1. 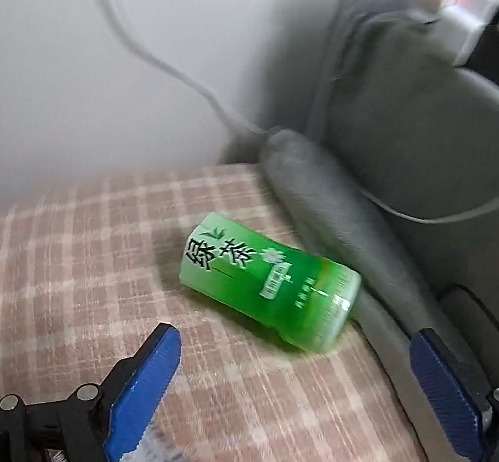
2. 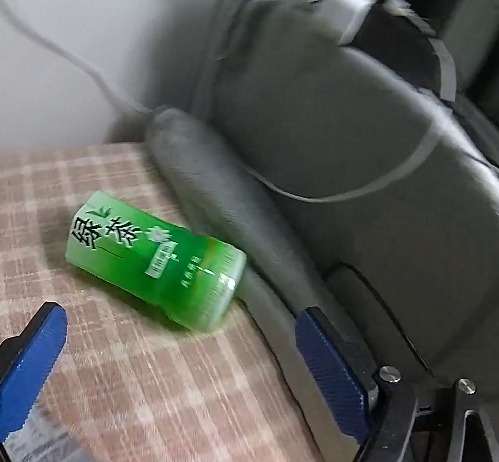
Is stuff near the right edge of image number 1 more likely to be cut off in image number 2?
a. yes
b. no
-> b
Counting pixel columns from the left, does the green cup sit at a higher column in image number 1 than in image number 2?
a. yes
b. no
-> a
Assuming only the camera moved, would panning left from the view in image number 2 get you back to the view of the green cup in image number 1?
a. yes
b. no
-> a
